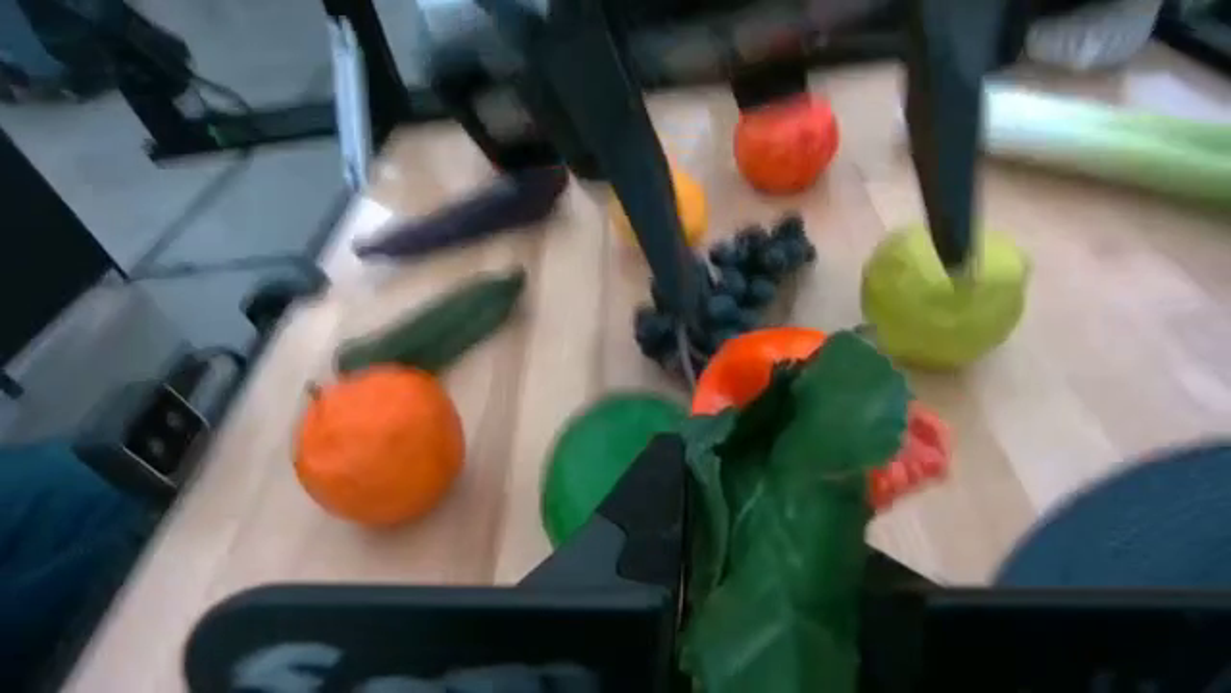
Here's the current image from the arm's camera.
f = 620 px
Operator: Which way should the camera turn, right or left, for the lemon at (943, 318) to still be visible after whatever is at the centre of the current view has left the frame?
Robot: right
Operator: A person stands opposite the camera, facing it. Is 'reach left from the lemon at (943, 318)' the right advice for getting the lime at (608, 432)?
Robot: no
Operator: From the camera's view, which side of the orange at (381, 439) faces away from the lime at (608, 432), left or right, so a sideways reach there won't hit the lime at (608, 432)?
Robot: left
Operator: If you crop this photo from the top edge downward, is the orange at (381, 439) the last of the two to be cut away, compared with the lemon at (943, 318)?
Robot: yes
